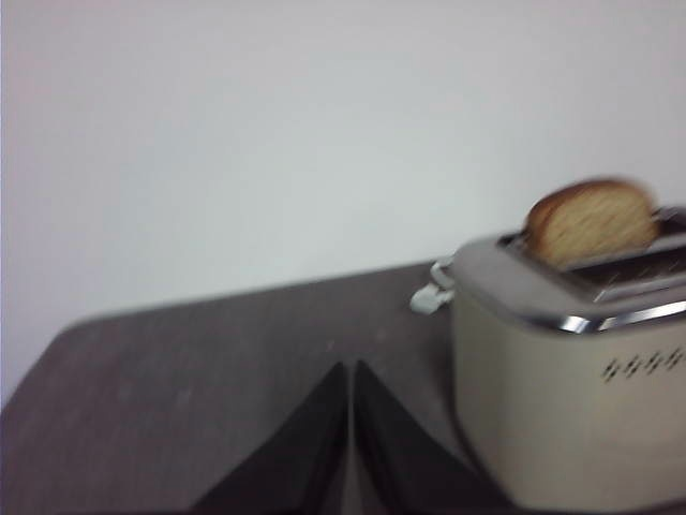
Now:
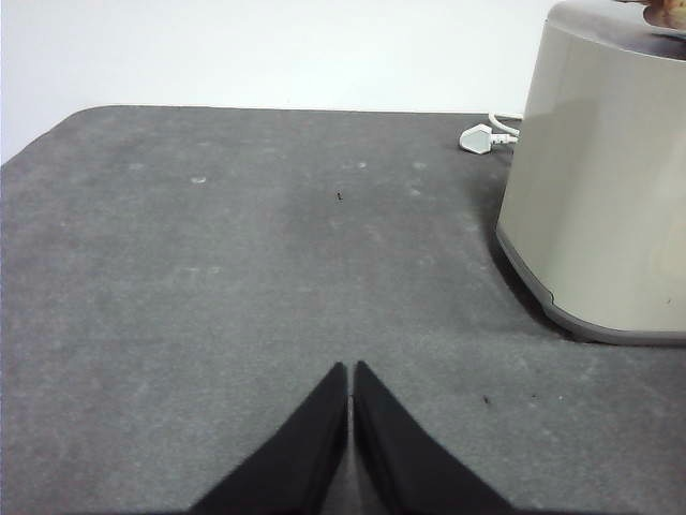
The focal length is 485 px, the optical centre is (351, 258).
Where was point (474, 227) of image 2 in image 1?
[439, 404]
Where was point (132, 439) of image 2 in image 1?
out of view
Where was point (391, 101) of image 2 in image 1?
[347, 265]
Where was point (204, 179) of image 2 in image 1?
[189, 392]
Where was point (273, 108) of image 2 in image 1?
[242, 291]
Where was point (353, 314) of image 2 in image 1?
out of view
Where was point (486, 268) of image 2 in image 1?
[455, 451]
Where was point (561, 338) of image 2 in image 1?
out of view
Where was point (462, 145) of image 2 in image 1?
[414, 310]
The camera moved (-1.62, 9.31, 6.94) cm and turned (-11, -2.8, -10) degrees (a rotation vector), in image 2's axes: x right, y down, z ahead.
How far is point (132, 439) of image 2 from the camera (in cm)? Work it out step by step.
Same point in image 1: out of view, so can't triangulate
Depth by eye ~ 24.2 cm
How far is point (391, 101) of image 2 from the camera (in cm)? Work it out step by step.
Same point in image 1: (347, 265)
Lens distortion: small
Corrected for the turn = (347, 265) rotated by (11, 2.8, 10) degrees = (378, 173)
Shift in y = 173 - 101 = 72 px
Pixels from centre = 173 - 258 = -85 px
Depth = (focal length * move down - pixels from centre * move ahead) / shift = (485 * 9.31 - (-85) * 6.94) / 72 = (4515.35 - (-589.9)) / 72 = 5105.25 / 72 = 70.9 cm
